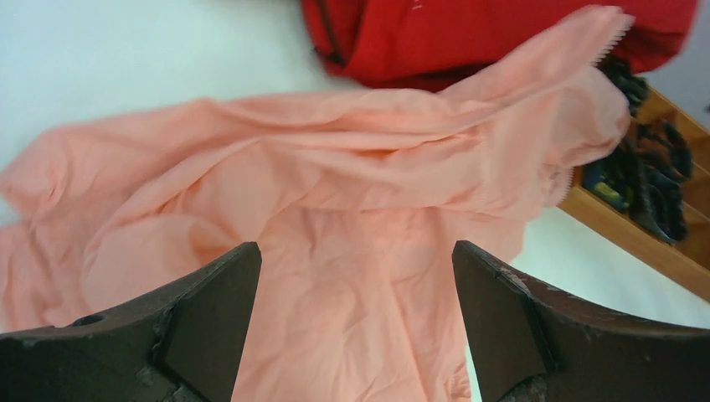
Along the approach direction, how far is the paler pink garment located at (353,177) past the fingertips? 5.1 inches.
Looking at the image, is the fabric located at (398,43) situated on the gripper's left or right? Right.
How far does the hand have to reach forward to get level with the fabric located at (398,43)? 10.7 inches.
